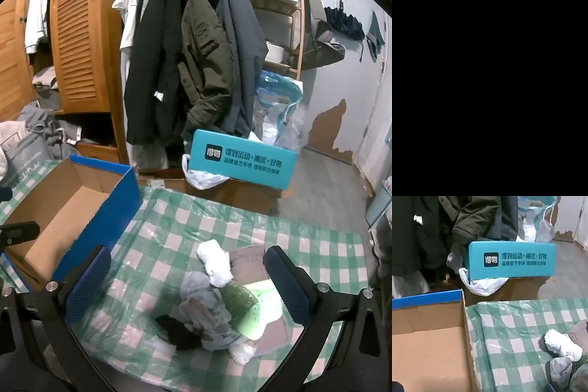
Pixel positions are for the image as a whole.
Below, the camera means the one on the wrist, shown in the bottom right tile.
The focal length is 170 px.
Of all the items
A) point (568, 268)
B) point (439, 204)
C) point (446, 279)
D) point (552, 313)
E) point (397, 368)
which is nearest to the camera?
point (397, 368)

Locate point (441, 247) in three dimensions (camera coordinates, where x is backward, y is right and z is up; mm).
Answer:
(-600, -172, 174)

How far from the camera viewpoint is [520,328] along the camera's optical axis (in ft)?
1.32

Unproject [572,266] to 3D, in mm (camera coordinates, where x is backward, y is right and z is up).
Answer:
(-1416, 732, 271)

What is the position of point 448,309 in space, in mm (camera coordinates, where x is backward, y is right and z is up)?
(-344, -84, -31)

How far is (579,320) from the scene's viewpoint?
450 mm

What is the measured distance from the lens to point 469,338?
247mm

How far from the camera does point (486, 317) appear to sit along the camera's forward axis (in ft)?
1.32

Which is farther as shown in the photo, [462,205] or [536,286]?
[536,286]

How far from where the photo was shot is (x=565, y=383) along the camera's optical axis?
291 millimetres

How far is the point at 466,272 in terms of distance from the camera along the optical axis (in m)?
0.61

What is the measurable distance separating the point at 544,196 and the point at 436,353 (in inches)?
24.36

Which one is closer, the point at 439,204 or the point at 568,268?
the point at 439,204

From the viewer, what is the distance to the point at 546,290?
3.648 ft

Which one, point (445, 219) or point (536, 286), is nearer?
point (445, 219)

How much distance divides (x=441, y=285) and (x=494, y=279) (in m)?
0.37

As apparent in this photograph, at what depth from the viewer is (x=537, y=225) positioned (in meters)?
0.63

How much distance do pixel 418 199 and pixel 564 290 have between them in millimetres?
1028

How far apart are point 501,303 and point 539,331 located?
0.390 ft

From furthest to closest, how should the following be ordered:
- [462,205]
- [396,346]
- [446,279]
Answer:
[446,279], [462,205], [396,346]

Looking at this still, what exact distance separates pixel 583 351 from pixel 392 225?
2.145 feet

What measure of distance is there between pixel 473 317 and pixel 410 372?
19.3 cm

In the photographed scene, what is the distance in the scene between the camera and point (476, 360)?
327 millimetres
